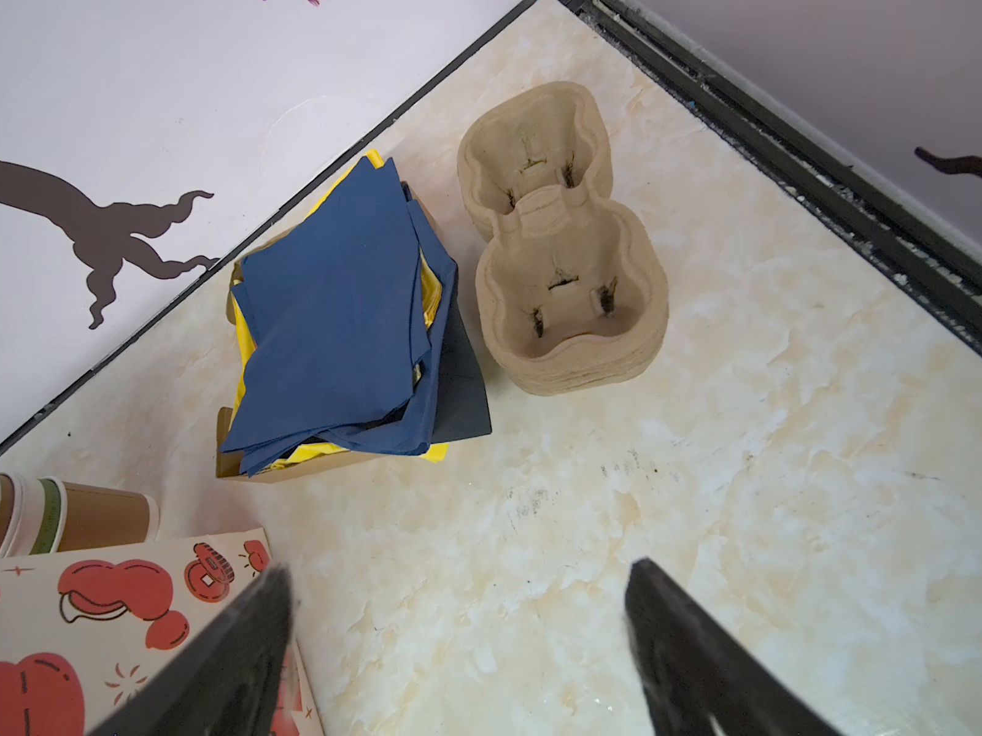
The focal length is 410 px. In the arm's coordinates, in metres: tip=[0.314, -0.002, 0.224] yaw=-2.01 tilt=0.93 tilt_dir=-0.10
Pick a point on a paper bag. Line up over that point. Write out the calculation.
Paper bag: pixel (44, 636)
Spot straight below the gripper: (584, 547)
Error right in the picture ≈ -0.246 m
Error up in the picture ≈ -0.034 m
Picture right, in the arm's axes = (cos(yaw), sin(yaw)) = (cos(-2.01), sin(-2.01)) = (-0.425, -0.905)
Picture up, in the arm's axes = (-sin(yaw), cos(yaw)) = (0.905, -0.425)
Move = error right * picture right + error up * picture up = -0.246 * (-0.425, -0.905) + (-0.034) * (0.905, -0.425) = (0.074, 0.237) m
New position = tip + move = (0.314, -0.002) + (0.074, 0.237) = (0.388, 0.235) m
Distance to move = sqrt(0.074^2 + 0.237^2) = 0.248 m
Lined up already (within 0.02 m)? 0.248 >= 0.02, so no
